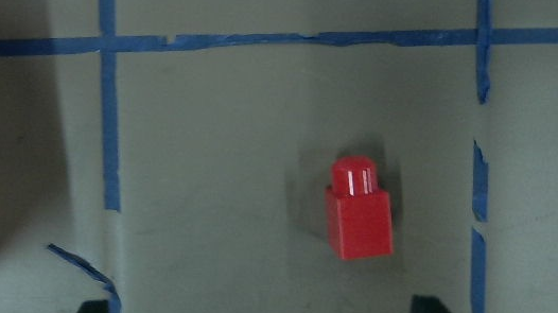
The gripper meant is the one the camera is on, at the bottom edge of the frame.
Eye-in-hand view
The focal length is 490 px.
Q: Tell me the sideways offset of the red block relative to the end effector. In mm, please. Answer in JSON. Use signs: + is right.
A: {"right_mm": 68}
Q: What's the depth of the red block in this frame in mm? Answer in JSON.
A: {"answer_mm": 288}
